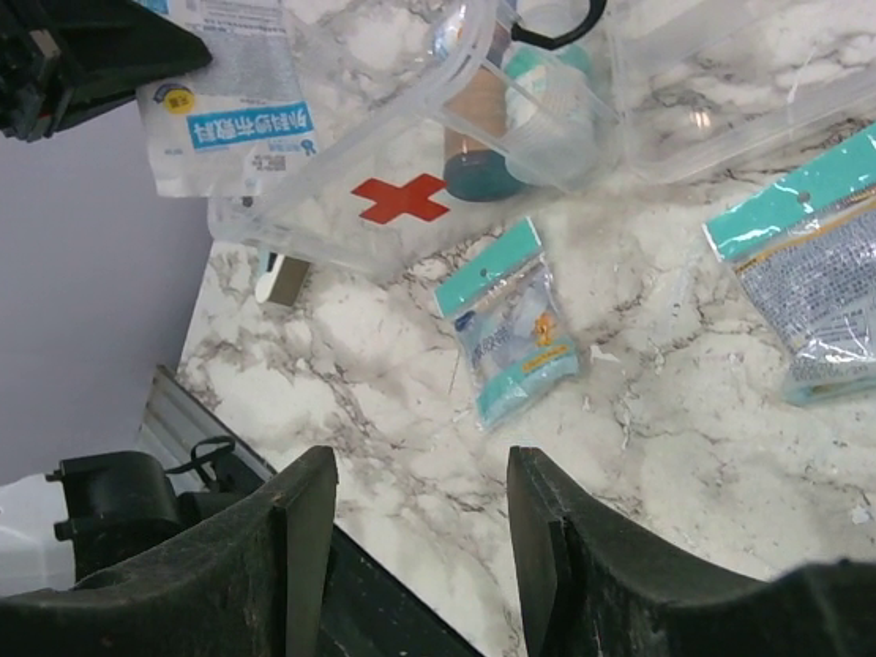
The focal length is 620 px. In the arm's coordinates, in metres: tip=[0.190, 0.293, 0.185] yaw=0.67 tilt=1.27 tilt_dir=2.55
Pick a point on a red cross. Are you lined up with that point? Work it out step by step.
Red cross: pixel (392, 201)
Where the gripper would land, going straight down: (705, 493)
Gap right in the image ≈ -0.123 m
Gap up in the image ≈ 0.162 m
Image right, in the arm's axes = (cos(yaw), sin(yaw)) = (cos(0.67), sin(0.67)) = (0.784, 0.621)
Image up, in the arm's axes = (-sin(yaw), cos(yaw)) = (-0.621, 0.784)
Move = gap right × image right + gap up × image up = -0.123 × (0.784, 0.621) + 0.162 × (-0.621, 0.784) = (-0.197, 0.051) m
New position = tip + move = (0.190, 0.293) + (-0.197, 0.051) = (-0.007, 0.344) m
Length of the move = √((-0.197)² + 0.051²) = 0.203 m
Lined up (within 0.02 m)? 0.203 ≥ 0.02, so no
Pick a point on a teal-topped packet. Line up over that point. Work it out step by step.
Teal-topped packet: pixel (497, 300)
Where the gripper would land, going straight down: (705, 493)
Gap right in the image ≈ -0.099 m
Gap up in the image ≈ 0.113 m
Image right, in the arm's axes = (cos(yaw), sin(yaw)) = (cos(0.67), sin(0.67)) = (0.784, 0.621)
Image up, in the arm's axes = (-sin(yaw), cos(yaw)) = (-0.621, 0.784)
Move = gap right × image right + gap up × image up = -0.099 × (0.784, 0.621) + 0.113 × (-0.621, 0.784) = (-0.148, 0.027) m
New position = tip + move = (0.190, 0.293) + (-0.148, 0.027) = (0.042, 0.320) m
Length of the move = √((-0.148)² + 0.027²) = 0.150 m
Already lined up (within 0.02 m)? 0.150 ≥ 0.02, so no
